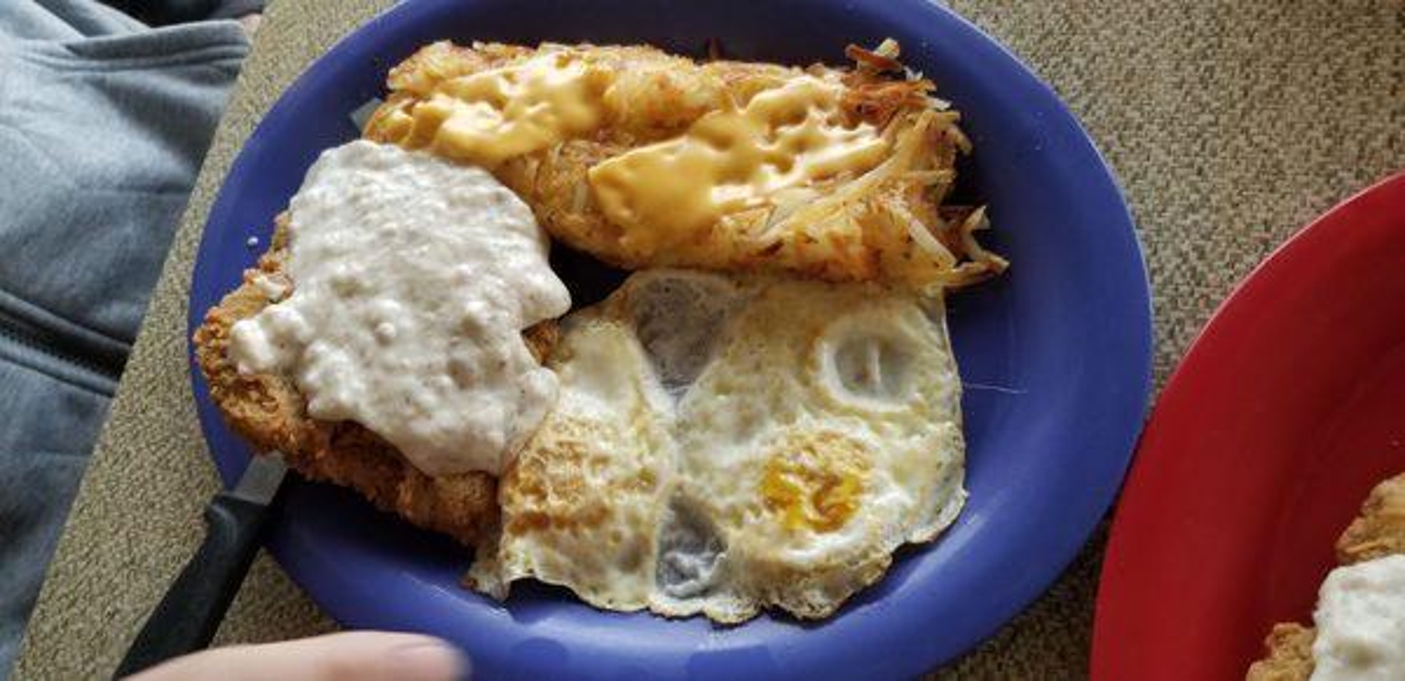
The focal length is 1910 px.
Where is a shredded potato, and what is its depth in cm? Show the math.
Location: (745, 232)
Opposite edges: (389, 101), (984, 214)
Size in the image = sqrt((984 - 389)^2 + (214 - 101)^2) = 606 px
True size ≈ 18.4 cm
Depth = focal length * true size / size in the image = 1910 * 18.4 / 606 = 58.0 cm
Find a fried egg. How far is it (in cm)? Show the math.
Location: (736, 448)
Opposite edges: (483, 546), (956, 387)
Size in the image = sqrt((956 - 483)^2 + (546 - 387)^2) = 499 px
True size ≈ 14.6 cm
Depth = focal length * true size / size in the image = 1910 * 14.6 / 499 = 55.9 cm
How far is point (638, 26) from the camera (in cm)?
64.0
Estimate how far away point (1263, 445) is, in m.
0.536
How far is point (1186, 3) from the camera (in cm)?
61.5
